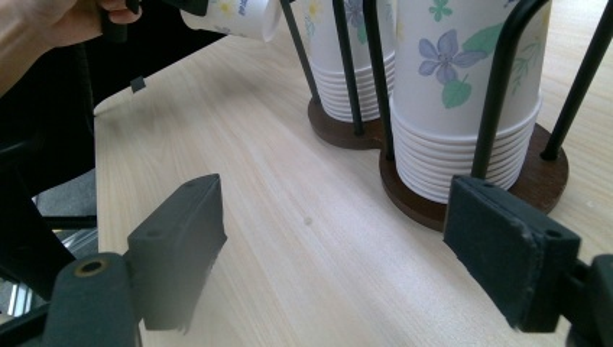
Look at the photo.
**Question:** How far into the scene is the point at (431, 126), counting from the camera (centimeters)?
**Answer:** approx. 14.9 centimeters

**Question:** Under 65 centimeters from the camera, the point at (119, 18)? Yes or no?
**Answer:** yes

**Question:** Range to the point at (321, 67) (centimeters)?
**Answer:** approx. 23.1 centimeters

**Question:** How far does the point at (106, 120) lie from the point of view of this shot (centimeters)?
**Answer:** approx. 41.4 centimeters

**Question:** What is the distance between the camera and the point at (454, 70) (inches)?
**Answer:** approx. 5.0 inches

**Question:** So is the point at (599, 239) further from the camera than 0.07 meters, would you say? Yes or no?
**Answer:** yes

